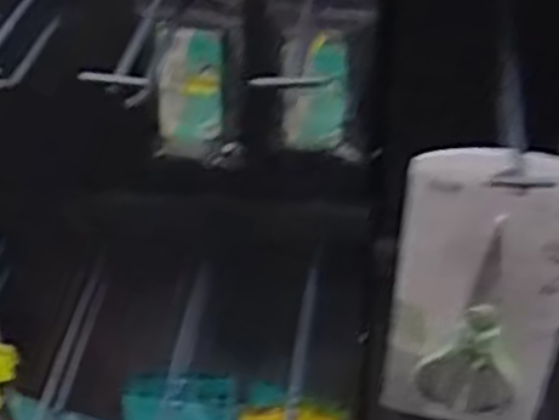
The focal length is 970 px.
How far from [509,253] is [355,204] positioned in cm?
37.5

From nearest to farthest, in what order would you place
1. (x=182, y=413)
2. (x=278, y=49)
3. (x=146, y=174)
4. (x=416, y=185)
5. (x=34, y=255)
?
(x=416, y=185) < (x=278, y=49) < (x=182, y=413) < (x=146, y=174) < (x=34, y=255)

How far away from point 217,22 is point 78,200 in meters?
0.418

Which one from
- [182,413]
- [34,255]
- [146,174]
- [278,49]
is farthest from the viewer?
[34,255]

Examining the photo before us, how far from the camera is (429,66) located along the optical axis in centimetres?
86.5

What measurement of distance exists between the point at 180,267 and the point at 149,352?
1.644 ft

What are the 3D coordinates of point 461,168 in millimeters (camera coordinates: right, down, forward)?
(119, -27, 644)

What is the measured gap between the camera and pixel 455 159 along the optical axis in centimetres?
64.3

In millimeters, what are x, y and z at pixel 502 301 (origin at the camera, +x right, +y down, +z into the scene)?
(164, 68, 720)

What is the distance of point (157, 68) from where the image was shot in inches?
30.51

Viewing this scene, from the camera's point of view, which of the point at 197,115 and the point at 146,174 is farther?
the point at 146,174

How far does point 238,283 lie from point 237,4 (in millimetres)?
531

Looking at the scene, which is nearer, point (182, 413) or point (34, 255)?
point (182, 413)

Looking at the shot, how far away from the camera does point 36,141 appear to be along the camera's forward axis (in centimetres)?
102.7

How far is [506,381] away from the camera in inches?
30.40

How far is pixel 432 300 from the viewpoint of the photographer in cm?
73.4

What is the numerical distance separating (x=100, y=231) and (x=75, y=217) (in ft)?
0.114

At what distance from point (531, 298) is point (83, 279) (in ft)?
2.293

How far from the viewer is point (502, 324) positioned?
2.372 feet

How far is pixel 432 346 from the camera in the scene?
2.501 ft

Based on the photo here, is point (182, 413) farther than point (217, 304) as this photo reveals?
No

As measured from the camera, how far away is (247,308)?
4.134ft

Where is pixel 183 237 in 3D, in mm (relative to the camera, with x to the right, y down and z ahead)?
(-114, 33, 1149)
